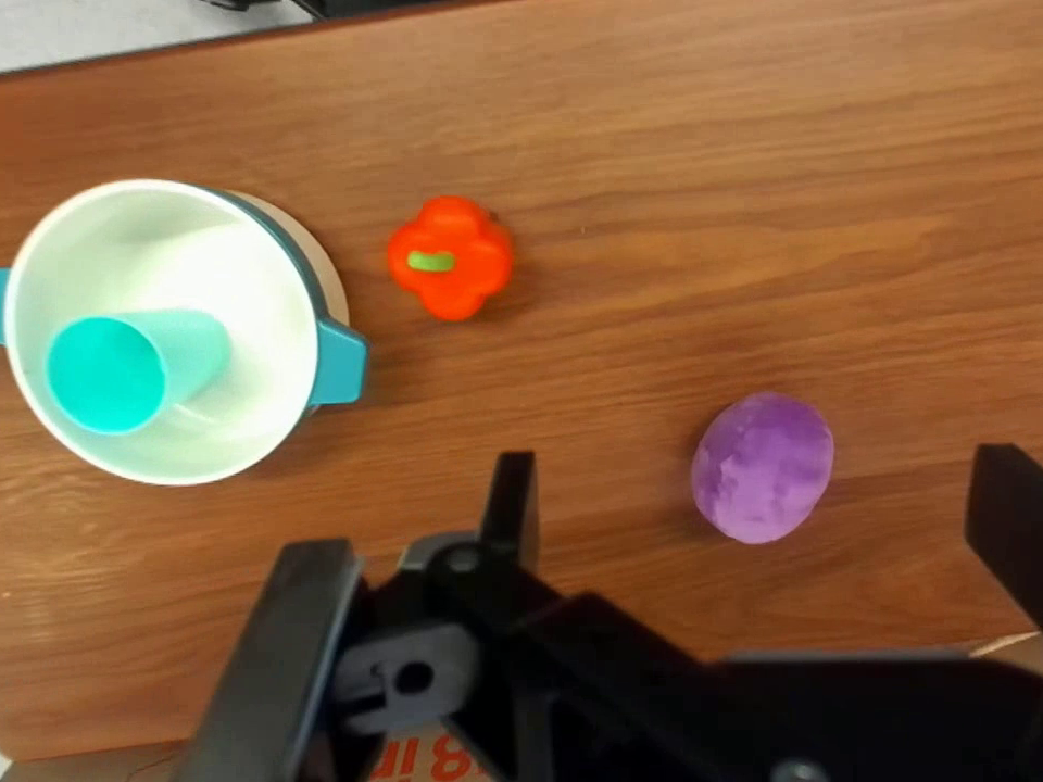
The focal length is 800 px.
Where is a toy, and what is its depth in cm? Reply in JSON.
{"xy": [764, 467], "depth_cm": 34.9}
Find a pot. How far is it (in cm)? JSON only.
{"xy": [246, 260], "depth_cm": 36.8}
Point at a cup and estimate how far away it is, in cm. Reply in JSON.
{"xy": [137, 367], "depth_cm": 31.7}
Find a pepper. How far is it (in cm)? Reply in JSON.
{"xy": [451, 260], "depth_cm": 31.5}
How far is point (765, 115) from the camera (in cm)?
36.4
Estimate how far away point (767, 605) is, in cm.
42.0
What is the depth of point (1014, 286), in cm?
38.3
